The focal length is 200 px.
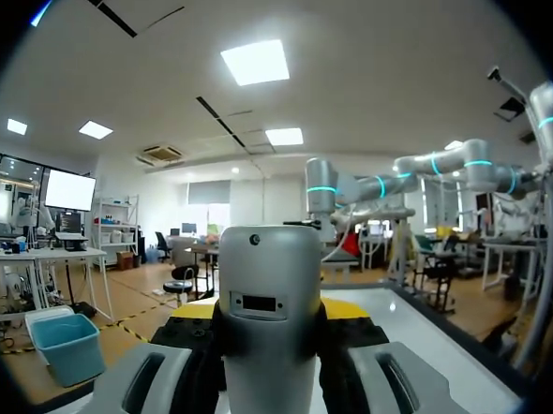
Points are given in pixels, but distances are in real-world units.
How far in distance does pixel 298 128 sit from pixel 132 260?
14.291 feet

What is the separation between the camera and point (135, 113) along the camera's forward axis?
2153mm

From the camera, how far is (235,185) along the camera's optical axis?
5396mm

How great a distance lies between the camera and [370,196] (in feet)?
2.46

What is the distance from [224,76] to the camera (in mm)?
1820

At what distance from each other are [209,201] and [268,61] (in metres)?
4.44

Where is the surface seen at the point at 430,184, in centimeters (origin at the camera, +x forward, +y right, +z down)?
(442.7, 443.2, -70.9)

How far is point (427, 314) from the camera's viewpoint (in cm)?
36.9

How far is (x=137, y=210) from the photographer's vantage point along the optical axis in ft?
13.14

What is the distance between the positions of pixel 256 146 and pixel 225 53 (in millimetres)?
2426

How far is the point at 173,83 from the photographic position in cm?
178.2

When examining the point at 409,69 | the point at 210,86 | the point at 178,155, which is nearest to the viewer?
the point at 409,69

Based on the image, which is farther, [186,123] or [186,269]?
[186,123]

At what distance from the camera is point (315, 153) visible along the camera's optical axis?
402.4cm

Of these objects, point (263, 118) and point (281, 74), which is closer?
point (281, 74)

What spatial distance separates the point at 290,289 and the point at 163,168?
17.670 feet

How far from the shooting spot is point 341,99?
7.377ft

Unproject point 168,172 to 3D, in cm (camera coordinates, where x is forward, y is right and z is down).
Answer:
(473.9, -290.8, -94.7)

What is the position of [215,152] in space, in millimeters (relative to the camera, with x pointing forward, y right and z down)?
(4013, -1310, -1185)

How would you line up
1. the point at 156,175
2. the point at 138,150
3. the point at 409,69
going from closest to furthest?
1. the point at 409,69
2. the point at 138,150
3. the point at 156,175

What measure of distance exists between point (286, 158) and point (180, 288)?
3406mm

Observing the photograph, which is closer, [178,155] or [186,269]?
[186,269]

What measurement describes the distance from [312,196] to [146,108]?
278.6cm
